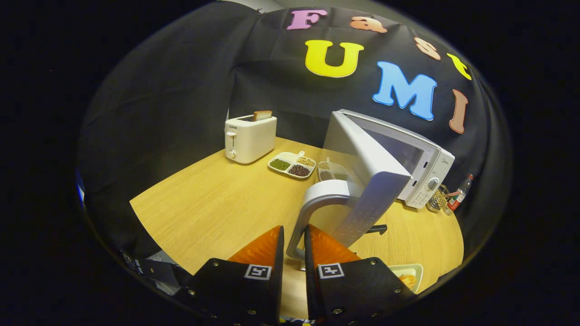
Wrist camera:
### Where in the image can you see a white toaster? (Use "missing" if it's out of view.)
column 250, row 138

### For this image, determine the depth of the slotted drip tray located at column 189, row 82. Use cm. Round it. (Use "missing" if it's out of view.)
missing

